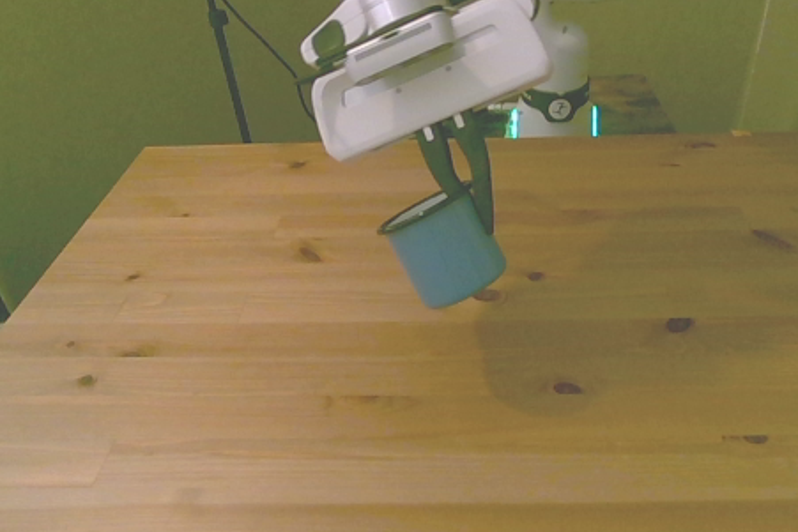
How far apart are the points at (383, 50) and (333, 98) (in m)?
0.059
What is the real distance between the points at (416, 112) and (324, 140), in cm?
8.3
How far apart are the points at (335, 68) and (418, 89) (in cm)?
7.1
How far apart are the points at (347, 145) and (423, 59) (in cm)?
9.6
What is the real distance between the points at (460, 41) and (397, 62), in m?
0.055
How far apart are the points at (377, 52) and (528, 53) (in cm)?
12.5
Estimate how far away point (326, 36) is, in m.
0.562
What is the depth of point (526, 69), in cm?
54.2
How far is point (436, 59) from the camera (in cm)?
56.0
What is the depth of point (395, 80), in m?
0.566
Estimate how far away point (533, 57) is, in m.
0.541
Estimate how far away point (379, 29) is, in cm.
54.4
